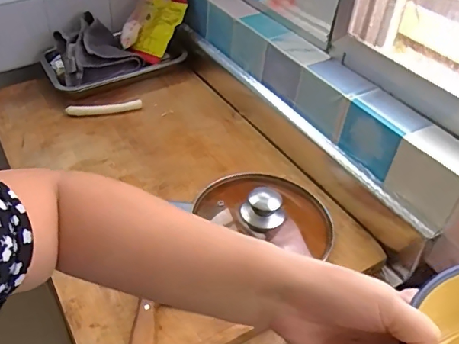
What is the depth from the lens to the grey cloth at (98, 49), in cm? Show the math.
Edges: (62, 83), (141, 60)
True span across the view: about 17.7 cm
Span in the image = sqrt((141 - 62)^2 + (83 - 60)^2) = 82 px
Focal length: about 470 px
Distance = focal length * true span / span in the image = 470 * 17.7 / 82 = 101.5 cm
